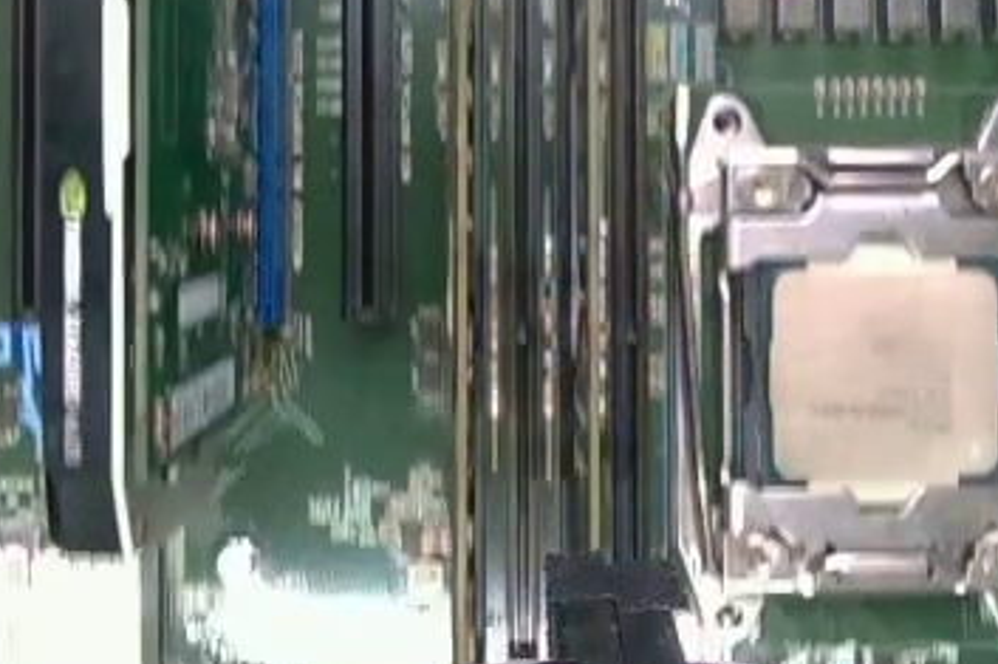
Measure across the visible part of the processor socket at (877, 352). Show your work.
Real span ≈ 8.3 cm
Opposite edges: (875, 587), (880, 149)
Span in pixels = sqrt((880 - 875)^2 + (587 - 149)^2) = 438 px
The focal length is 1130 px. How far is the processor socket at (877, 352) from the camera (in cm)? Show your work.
Distance from the camera = focal length * real span / span in pixels = 1130 * 8.3 / 438 = 21.4 cm
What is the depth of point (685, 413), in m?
0.212
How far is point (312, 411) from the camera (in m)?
0.212
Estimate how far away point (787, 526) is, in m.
0.209
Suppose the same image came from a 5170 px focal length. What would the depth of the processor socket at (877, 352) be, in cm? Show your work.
Distance from the camera = focal length * real span / span in pixels = 5170 * 8.3 / 438 = 98.0 cm
